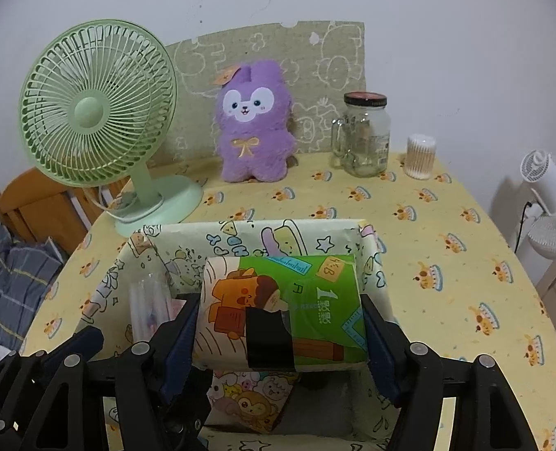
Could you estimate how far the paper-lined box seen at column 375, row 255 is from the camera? 14.8 cm
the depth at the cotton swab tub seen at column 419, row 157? 38.1 cm
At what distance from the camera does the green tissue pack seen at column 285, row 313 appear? 9.5 cm
